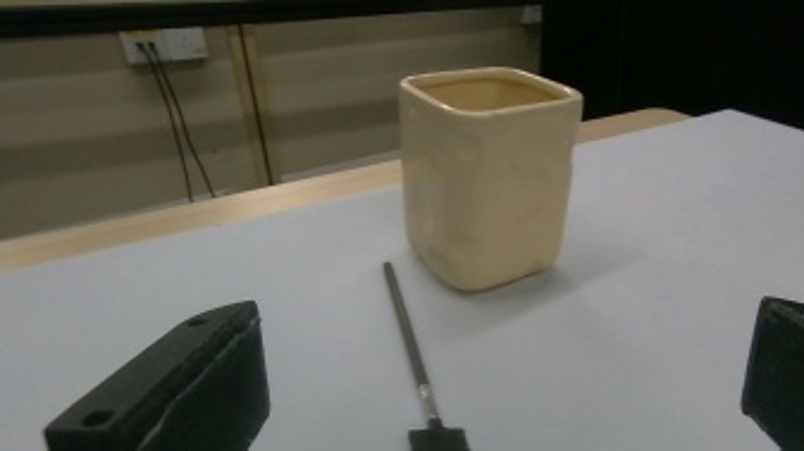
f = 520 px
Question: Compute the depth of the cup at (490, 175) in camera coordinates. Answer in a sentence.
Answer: The distance between the lens and the cup at (490, 175) is 25.8 centimeters.

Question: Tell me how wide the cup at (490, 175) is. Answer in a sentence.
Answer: The cup at (490, 175) has a width of 9.5 centimeters.

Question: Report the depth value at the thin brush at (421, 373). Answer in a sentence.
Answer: Looking through the camera, the thin brush at (421, 373) is about 25.1 centimeters away.

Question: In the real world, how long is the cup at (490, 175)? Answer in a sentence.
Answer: Lengthwise, the cup at (490, 175) comes in at around 13.6 centimeters.

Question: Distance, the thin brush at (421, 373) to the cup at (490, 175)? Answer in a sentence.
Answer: The segment joining the thin brush at (421, 373) and the cup at (490, 175) has a length of 10.4 centimeters.

